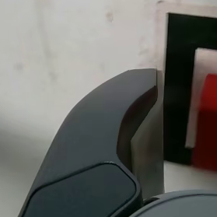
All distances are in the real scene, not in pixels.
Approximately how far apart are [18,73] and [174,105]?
0.366ft

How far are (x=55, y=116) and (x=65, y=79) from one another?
0.113 ft

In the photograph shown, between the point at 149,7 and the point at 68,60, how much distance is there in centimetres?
6.6

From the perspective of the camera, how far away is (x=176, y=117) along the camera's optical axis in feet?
0.636

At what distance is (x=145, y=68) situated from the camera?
0.604ft

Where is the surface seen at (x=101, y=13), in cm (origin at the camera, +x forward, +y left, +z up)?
(17.7, 0.3, 5.4)

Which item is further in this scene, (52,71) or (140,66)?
(52,71)

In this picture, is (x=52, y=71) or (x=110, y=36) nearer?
(x=110, y=36)

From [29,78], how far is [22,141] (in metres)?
0.062

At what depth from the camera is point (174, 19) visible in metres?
0.162

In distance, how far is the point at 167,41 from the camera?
0.170m

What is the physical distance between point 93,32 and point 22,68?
6.3cm

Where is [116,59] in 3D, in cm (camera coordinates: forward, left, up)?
(18.8, -0.5, 3.0)

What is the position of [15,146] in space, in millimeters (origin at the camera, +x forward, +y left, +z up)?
(266, 76, -32)

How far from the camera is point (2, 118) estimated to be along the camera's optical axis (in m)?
0.253

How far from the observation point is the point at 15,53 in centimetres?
21.5

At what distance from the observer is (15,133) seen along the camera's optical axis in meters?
0.257

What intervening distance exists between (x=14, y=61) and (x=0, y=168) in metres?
0.116

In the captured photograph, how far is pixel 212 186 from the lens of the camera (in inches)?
8.38

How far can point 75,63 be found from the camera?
0.201 m
